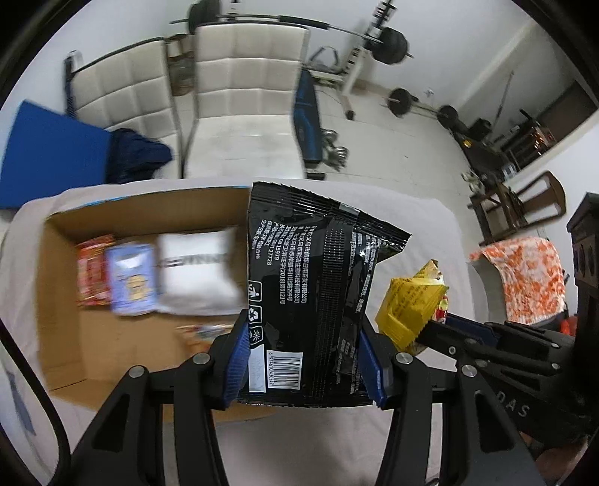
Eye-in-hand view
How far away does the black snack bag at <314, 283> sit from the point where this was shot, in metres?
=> Close to 0.104 metres.
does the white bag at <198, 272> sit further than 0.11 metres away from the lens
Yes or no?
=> Yes
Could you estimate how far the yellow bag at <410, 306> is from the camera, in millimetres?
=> Maybe 152 millimetres.
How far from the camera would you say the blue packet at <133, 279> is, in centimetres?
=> Its depth is about 25.9 centimetres.
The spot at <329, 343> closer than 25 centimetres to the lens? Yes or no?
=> Yes
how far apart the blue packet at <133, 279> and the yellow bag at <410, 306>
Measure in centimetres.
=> My estimate is 32.8 centimetres.
